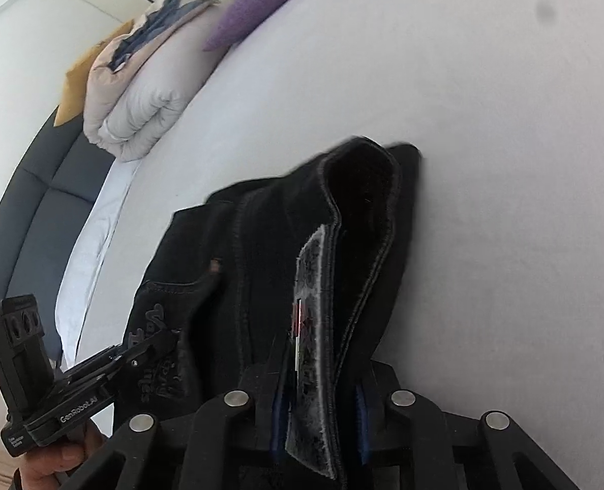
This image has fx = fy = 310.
Q: Depth of the point at 586,236 from the viewer? Measure in centimetres. Format: JSON
A: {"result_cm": 8.2}
Q: farther from camera: the point at 489,140 or the point at 273,115? Format: JSON
A: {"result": "point at 273,115"}
Q: How much is the distance from the point at 311,20 to the point at 489,140? Measure in centimetres. Format: JSON
A: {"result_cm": 43.8}
Q: Can you tell how far the point at 99,129 is from the camera? Measure in centimetres. Format: JSON
A: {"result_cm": 95.7}
Q: Tell me the distance from the camera to the point at 311,20. Measure in centimetres. Format: JSON
A: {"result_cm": 41.8}
Q: Looking at this photo, what's the depth of the point at 173,448? Measure in centimetres. Format: JSON
A: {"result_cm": 6.6}
Q: Is the gap between the camera and the point at 464,434 smaller than 3 cm? Format: JSON
A: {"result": false}
Q: I'm wondering how far the point at 464,434 is from the point at 99,129. Measure in centimetres. Format: JSON
A: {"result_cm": 130.3}
